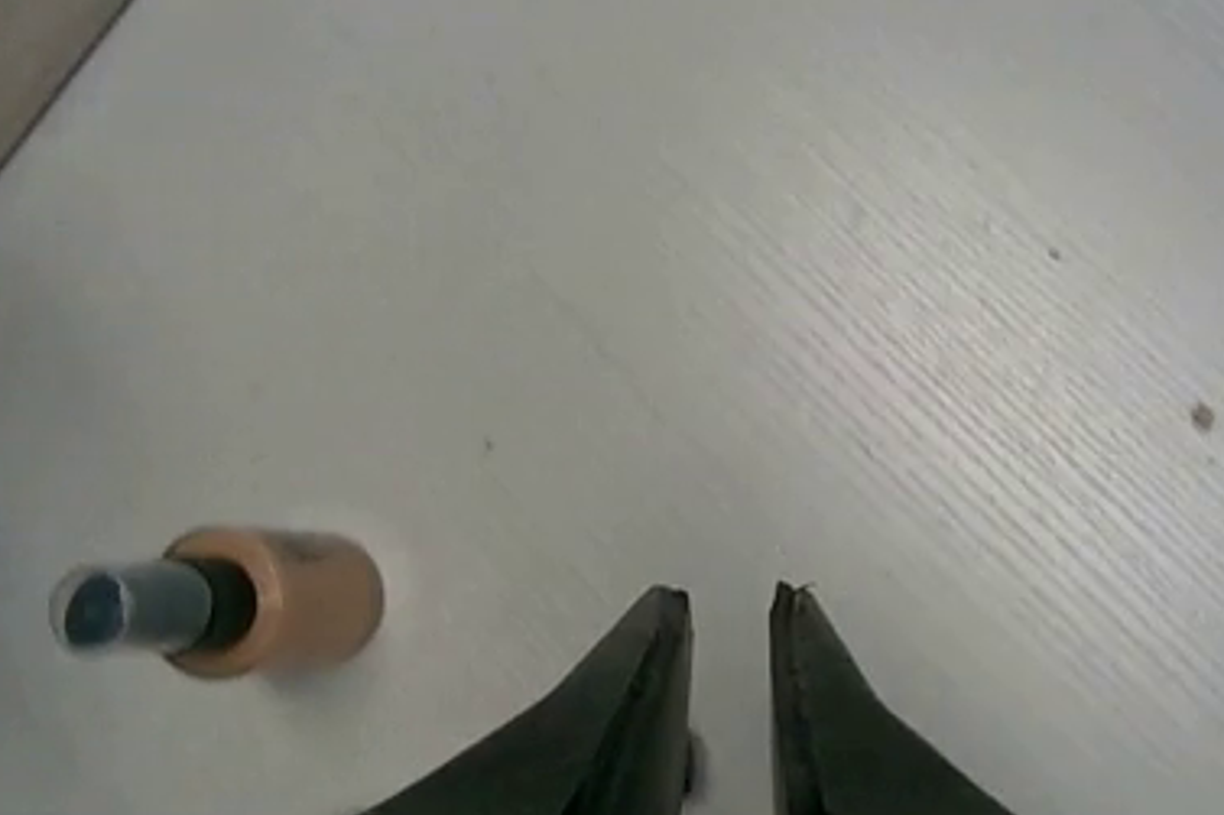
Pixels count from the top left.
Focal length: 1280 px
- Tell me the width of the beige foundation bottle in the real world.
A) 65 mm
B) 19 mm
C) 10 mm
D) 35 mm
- D
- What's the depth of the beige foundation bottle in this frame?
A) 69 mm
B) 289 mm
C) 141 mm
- B
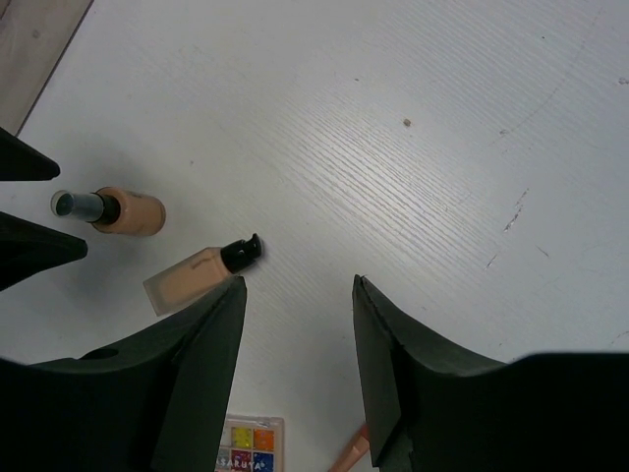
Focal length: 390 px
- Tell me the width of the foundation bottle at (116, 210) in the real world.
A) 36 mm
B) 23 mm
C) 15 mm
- A
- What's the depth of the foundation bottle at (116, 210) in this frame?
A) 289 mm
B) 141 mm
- A
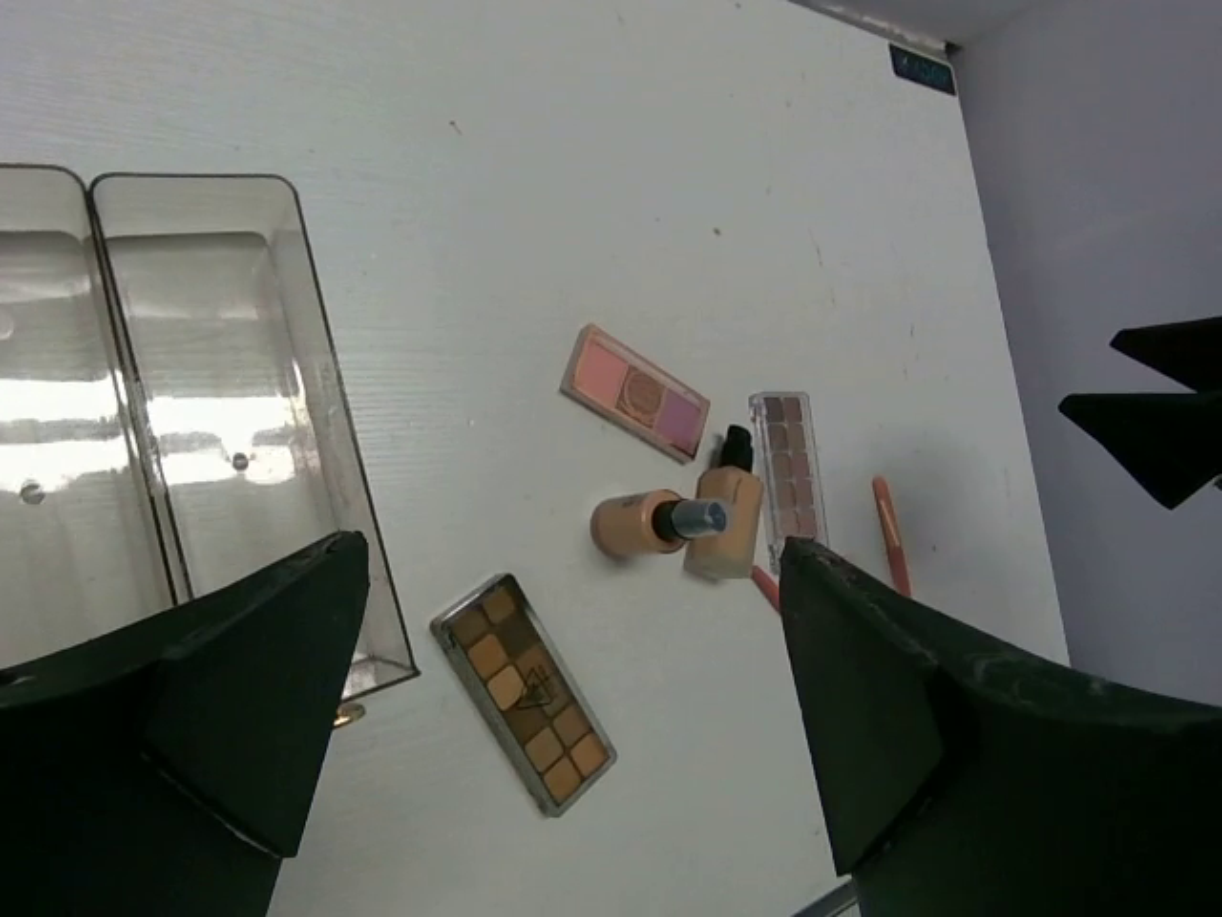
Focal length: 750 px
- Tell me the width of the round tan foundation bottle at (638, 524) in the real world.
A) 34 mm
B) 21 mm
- A
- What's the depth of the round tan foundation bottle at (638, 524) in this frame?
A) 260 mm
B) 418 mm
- B
